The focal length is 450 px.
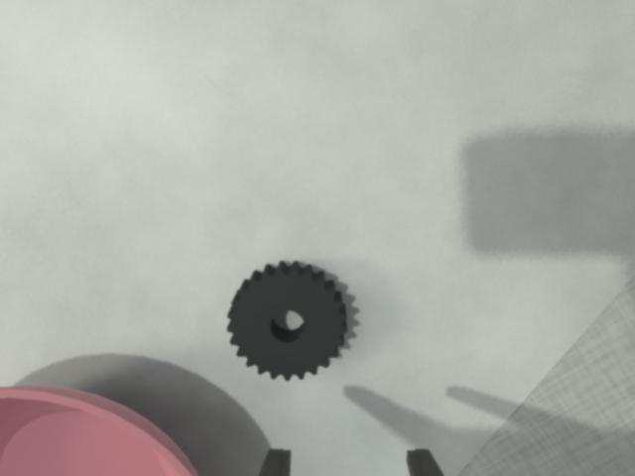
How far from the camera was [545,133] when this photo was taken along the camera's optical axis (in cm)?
15.1

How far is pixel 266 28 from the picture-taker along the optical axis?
5.65 inches

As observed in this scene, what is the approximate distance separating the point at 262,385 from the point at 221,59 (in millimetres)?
119

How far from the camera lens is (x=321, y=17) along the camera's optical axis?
0.143 m

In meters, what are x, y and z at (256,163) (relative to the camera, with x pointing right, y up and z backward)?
(-0.021, 0.026, -0.154)

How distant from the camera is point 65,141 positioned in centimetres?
15.2

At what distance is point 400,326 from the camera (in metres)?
0.168

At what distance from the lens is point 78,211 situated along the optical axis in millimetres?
158

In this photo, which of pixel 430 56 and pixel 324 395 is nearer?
pixel 430 56

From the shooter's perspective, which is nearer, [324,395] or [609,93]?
[609,93]

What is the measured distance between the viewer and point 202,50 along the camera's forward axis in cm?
14.5

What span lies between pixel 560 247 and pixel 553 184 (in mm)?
23

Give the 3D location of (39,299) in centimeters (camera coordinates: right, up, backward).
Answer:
(-10.2, -2.3, -16.6)

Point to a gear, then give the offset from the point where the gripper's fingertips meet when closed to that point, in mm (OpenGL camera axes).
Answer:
(280, 341), offset (-22, 24, -32)

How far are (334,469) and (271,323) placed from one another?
71 millimetres

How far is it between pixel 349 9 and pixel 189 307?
11.6 centimetres

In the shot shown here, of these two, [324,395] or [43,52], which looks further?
[324,395]

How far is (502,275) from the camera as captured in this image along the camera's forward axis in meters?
0.163
